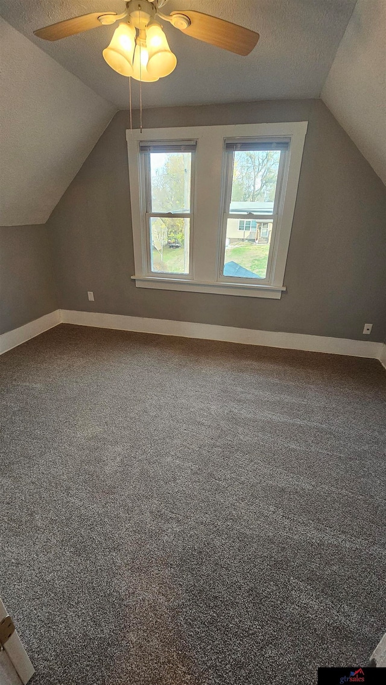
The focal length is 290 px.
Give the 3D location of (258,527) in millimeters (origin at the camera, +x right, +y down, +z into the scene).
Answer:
(316, 895, 1380)

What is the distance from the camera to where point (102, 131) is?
9.34ft

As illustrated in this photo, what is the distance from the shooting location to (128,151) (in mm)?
2857

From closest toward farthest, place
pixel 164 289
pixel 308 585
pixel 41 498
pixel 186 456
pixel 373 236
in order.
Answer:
pixel 308 585
pixel 41 498
pixel 186 456
pixel 373 236
pixel 164 289

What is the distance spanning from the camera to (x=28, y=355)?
2.95m

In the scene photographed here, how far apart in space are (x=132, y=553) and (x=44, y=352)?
2350mm

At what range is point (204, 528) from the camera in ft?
4.50

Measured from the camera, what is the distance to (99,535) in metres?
1.33

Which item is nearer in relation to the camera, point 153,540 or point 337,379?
point 153,540

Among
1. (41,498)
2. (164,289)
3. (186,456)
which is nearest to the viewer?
(41,498)

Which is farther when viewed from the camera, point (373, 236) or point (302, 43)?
point (373, 236)

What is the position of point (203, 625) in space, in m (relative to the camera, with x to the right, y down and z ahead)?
(0.04, 1.03, 1.04)

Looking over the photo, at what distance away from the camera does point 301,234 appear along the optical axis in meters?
2.75

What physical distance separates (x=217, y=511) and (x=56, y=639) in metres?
0.78

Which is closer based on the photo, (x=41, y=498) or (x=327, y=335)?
(x=41, y=498)

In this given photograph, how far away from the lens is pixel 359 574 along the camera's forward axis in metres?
1.21

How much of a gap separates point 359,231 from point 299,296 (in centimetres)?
77

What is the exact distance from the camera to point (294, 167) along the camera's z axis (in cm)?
255

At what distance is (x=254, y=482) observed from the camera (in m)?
1.62

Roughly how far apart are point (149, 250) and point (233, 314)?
3.89ft

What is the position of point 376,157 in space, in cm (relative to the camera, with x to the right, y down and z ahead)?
(142, -144, 221)

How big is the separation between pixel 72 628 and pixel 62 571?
8.4 inches

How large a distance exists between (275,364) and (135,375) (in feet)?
4.54
